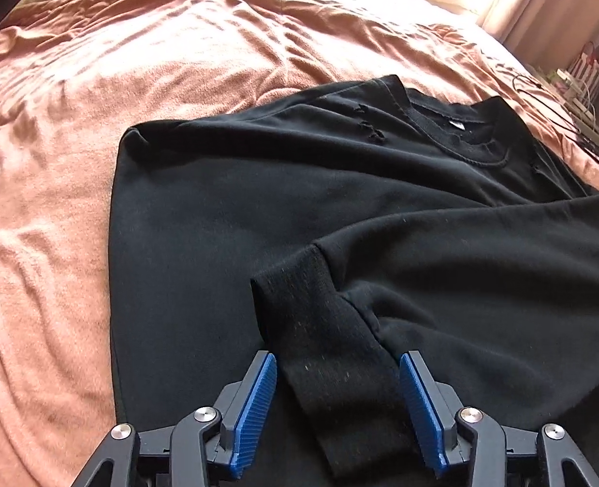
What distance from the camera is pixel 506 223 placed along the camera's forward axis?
0.624 feet

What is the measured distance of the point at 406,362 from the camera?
0.097 meters

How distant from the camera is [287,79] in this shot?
0.861 ft

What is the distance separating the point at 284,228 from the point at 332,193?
0.042m

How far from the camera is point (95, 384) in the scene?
11.9 cm

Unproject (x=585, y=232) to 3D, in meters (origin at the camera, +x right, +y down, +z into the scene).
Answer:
(0.319, -0.026, 0.219)

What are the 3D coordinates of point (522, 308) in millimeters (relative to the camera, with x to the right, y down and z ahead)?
(153, 41, 158)

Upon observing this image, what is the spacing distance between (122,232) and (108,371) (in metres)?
0.080

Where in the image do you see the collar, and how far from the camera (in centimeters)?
(454, 137), 25.9 centimeters

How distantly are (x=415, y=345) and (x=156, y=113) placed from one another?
266 mm

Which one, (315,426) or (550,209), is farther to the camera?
(550,209)

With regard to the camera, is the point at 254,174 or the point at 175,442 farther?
the point at 254,174

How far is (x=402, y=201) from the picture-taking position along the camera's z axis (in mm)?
199

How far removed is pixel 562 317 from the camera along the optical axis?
0.152 metres

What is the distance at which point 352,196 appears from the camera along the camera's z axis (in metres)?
0.193

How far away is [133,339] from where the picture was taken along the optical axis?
124 mm

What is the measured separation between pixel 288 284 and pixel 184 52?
30.3cm

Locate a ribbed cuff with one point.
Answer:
(333,359)

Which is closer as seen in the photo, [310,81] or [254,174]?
[254,174]

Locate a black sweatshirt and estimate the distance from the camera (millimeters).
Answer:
(217, 214), 175 millimeters

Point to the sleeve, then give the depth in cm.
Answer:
[454,244], 17.2 cm
